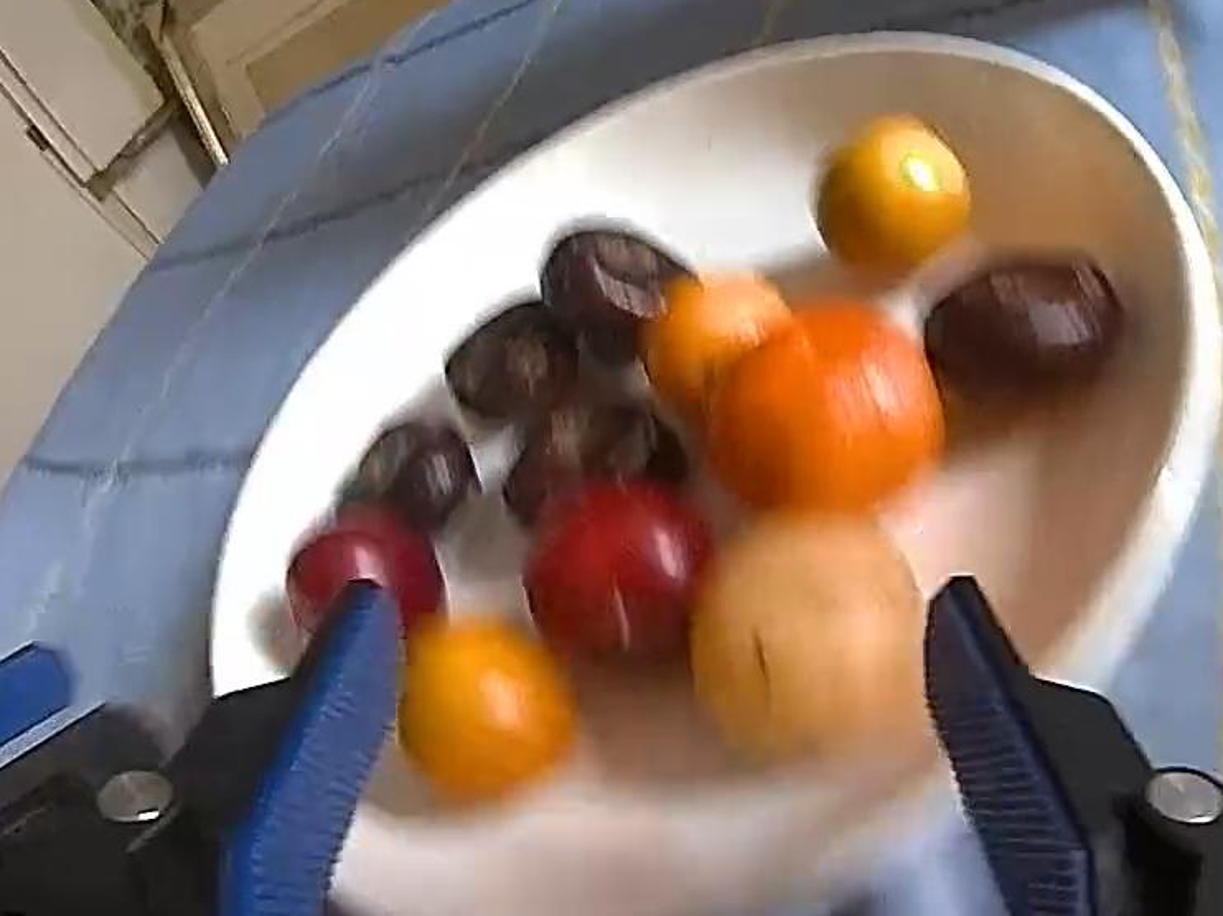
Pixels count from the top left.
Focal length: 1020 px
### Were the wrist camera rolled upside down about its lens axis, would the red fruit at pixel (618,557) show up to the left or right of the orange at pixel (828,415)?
right

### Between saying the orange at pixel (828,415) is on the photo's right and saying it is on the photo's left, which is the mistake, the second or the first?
the second

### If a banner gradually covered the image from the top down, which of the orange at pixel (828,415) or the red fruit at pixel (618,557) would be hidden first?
the orange

